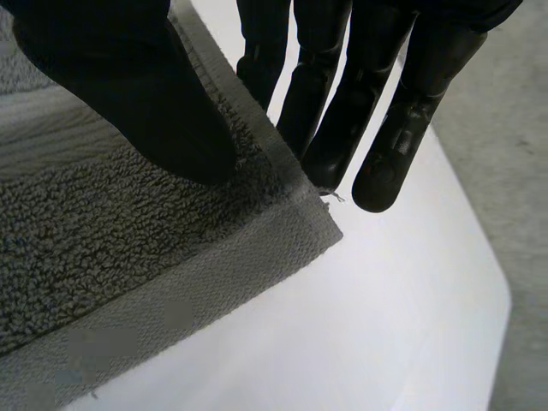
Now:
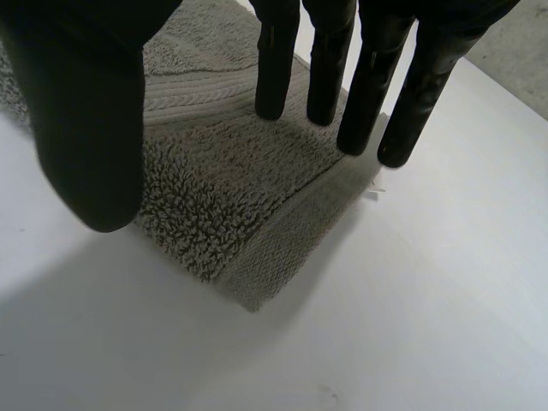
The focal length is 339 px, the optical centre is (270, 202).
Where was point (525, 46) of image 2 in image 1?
[497, 167]
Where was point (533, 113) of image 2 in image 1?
[478, 229]
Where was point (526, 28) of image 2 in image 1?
[504, 152]
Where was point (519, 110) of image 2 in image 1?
[467, 223]
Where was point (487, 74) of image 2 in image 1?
[457, 176]
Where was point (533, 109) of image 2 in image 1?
[482, 225]
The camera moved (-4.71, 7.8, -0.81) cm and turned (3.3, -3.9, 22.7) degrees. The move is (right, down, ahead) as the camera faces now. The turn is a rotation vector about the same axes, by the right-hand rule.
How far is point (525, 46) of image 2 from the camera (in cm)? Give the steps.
Match in image 1: (497, 167)
Lens distortion: small
Corrected for the turn = (497, 167) rotated by (-3.3, 3.9, -22.7) degrees = (499, 93)
Disparity in y = 93 - 46 = 47 px
Pixels from centre = 93 - 202 = -109 px
Depth = (focal length · move down - pixels from centre · move ahead) / disparity = (339 · 7.8 - (-109) · (-0.81)) / 47 = (2644.2 - 88.29) / 47 = 2555.91 / 47 = 54.4 cm
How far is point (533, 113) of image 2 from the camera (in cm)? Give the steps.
Match in image 1: (478, 229)
Lens distortion: small
Corrected for the turn = (478, 229) rotated by (-3.3, 3.9, -22.7) degrees = (508, 159)
Disparity in y = 159 - 113 = 46 px
Pixels from centre = 159 - 202 = -43 px
Depth = (focal length · move down - pixels from centre · move ahead) / disparity = (339 · 7.8 - (-43) · (-0.81)) / 46 = (2644.2 - 34.83) / 46 = 2609.37 / 46 = 56.7 cm
